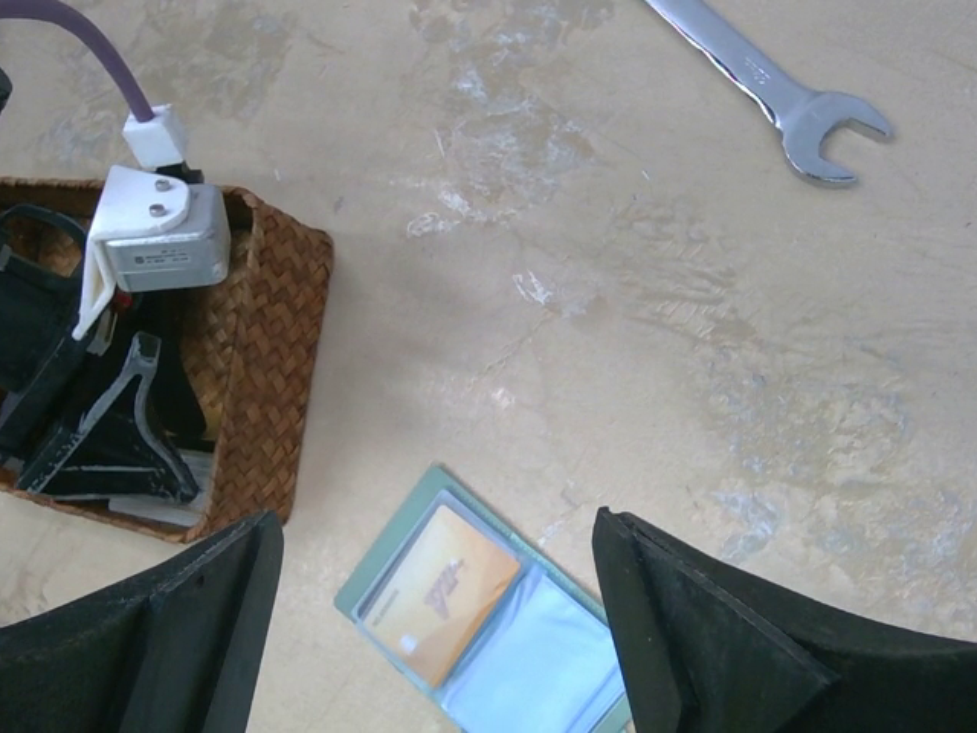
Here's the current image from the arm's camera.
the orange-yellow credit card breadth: 5.5 cm.
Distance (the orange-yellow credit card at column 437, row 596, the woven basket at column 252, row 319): 17.8 cm.
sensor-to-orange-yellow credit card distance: 36.1 cm.
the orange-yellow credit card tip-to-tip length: 8.4 cm.
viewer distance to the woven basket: 34.7 cm.
